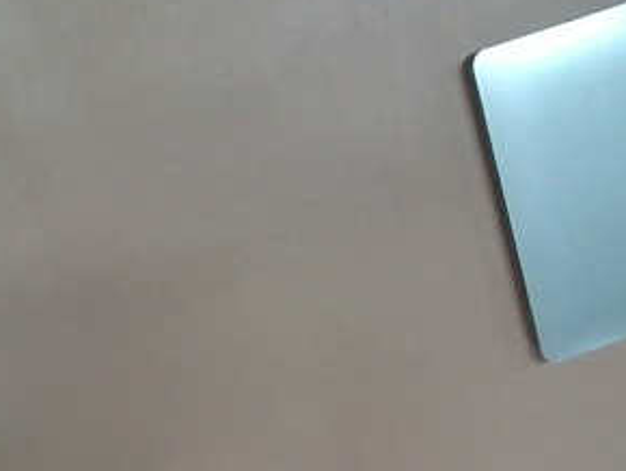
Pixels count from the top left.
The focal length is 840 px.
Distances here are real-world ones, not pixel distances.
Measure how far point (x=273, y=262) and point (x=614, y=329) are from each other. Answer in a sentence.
distance from point (x=273, y=262) to point (x=614, y=329) is roughly 23.7cm
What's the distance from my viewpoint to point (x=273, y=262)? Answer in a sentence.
Relative to the camera, point (x=273, y=262) sits at a depth of 53.2cm.
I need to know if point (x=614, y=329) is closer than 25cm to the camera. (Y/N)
N
